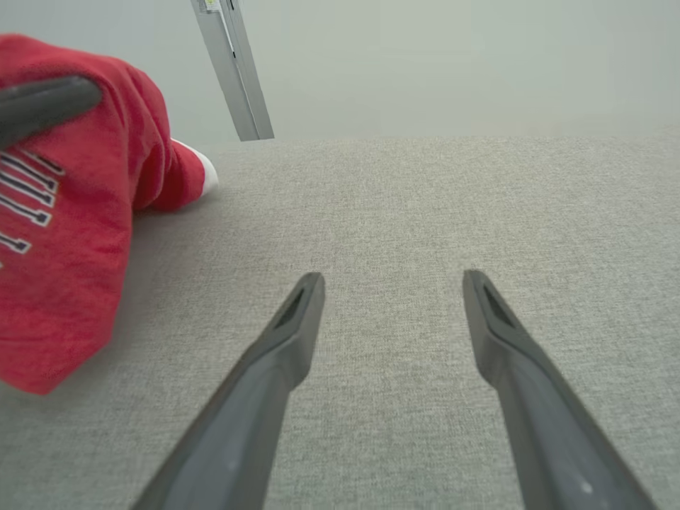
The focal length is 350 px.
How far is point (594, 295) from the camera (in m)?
0.190
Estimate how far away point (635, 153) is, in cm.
30.7
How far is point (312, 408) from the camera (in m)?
0.156
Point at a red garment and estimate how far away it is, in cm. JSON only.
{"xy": [29, 253], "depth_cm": 13.2}
